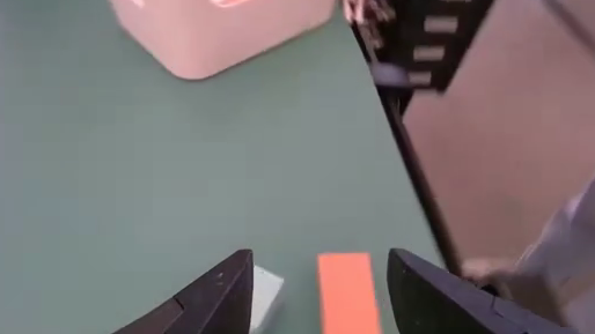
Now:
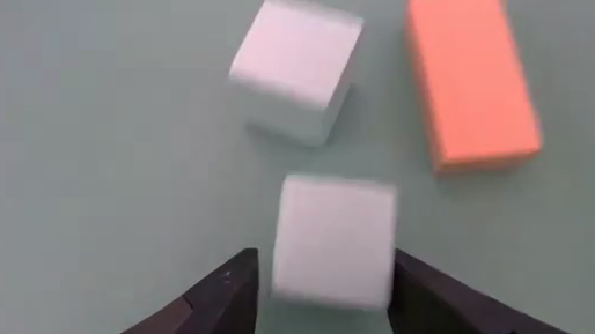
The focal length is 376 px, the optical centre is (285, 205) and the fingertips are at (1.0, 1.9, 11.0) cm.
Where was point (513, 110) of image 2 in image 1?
out of view
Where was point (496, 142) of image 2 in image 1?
out of view
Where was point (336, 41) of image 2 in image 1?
[270, 285]
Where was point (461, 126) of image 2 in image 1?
out of view
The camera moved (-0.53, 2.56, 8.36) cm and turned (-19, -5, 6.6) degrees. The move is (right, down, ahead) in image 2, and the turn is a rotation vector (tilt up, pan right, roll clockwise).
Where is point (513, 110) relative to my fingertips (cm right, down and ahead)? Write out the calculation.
Match in image 1: out of view, so can't triangulate
Depth: about 11.5 cm
Right of the camera: about 7.1 cm
Down from the camera: about -3.0 cm
From the fingertips = (right, down, depth) - fingertips = (7.1, -3.0, 11.5) - (1.0, 1.9, 11.0) = (6.1, -4.9, 0.5) cm
Between the fingers? no
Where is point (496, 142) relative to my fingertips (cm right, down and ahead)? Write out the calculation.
Match in image 1: out of view, so can't triangulate
Depth: about 11.4 cm
Right of the camera = (x - centre x) * depth / focal length = (496 - 285) * 11.4 / 376 = 6.4 cm
Down from the camera = (y - centre y) * depth / focal length = (142 - 205) * 11.4 / 376 = -1.9 cm
From the fingertips = (right, down, depth) - fingertips = (6.4, -1.9, 11.4) - (1.0, 1.9, 11.0) = (5.4, -3.8, 0.4) cm
Between the fingers? no
